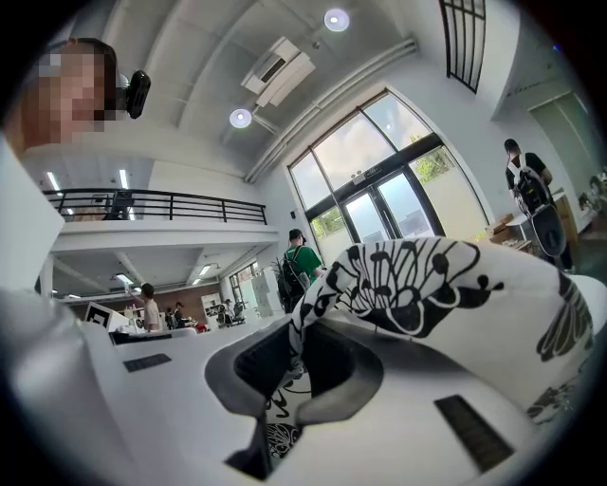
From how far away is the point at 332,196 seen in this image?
10.621ft

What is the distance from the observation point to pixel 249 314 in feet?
16.673

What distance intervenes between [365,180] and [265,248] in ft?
11.170

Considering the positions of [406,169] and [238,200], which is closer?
[406,169]

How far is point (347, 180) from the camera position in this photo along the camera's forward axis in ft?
9.908

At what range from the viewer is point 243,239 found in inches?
129.76

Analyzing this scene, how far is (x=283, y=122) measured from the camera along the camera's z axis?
342.8 cm

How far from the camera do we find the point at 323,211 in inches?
135.26

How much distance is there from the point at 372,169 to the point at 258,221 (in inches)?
127.13

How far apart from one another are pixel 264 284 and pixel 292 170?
11.513 ft

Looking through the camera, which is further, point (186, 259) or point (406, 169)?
point (186, 259)

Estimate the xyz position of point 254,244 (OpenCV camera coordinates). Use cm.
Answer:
(-122.8, -2.7, 371.9)

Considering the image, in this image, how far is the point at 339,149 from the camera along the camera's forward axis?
10.106ft

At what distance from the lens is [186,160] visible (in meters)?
2.978

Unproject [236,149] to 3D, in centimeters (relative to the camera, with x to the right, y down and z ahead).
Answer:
(-213.8, -320.7, 403.2)

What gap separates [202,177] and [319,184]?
10.521ft

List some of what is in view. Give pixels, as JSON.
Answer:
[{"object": "fabric", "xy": [426, 274]}]

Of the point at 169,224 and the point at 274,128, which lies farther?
the point at 274,128
